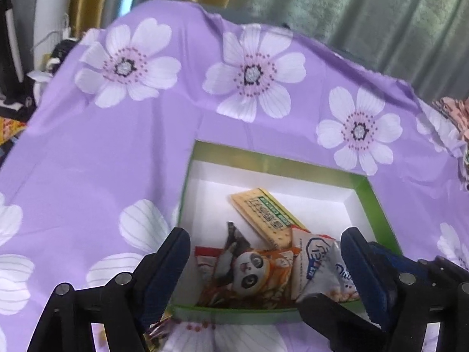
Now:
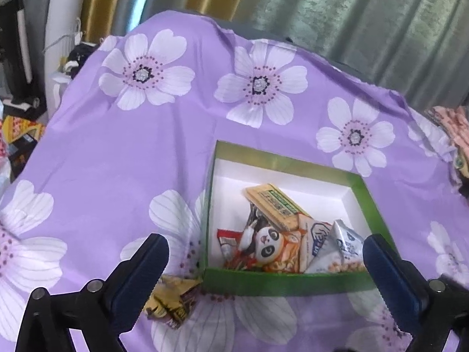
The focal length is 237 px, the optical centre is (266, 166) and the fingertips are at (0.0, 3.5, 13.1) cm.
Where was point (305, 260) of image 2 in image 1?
[298, 285]
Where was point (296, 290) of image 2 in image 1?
[288, 318]
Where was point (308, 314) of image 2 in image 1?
[301, 344]
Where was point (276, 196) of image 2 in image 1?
[267, 204]
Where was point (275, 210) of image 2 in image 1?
[264, 222]
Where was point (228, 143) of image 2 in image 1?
[210, 143]
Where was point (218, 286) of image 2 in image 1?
[194, 316]
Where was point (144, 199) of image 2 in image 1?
[115, 210]
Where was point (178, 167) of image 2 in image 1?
[153, 172]
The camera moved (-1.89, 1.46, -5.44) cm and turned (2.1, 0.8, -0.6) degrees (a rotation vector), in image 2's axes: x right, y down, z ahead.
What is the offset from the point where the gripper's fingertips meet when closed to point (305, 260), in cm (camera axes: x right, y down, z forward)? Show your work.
Same point in image 1: (298, 285)
Lens distortion: too large to triangulate
Estimated depth ≈ 26.1 cm
Right of the camera ≈ 4.6 cm
Down from the camera ≈ 11.0 cm
Offset = (right, down, depth) − fingertips = (4.6, 11.0, 26.1) − (0.0, 3.5, 13.1) = (4.6, 7.5, 13.0) cm
If I closed now, would that point be between the fingertips? no
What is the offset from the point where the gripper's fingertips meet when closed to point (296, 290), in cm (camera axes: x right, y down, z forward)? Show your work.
Same point in image 1: (288, 318)
Lens distortion: too large to triangulate
Estimated depth ≈ 24.7 cm
Right of the camera ≈ 3.5 cm
Down from the camera ≈ 14.4 cm
Offset = (right, down, depth) − fingertips = (3.5, 14.4, 24.7) − (0.0, 3.5, 13.1) = (3.5, 10.9, 11.6) cm
If I closed now, would that point be between the fingertips? no
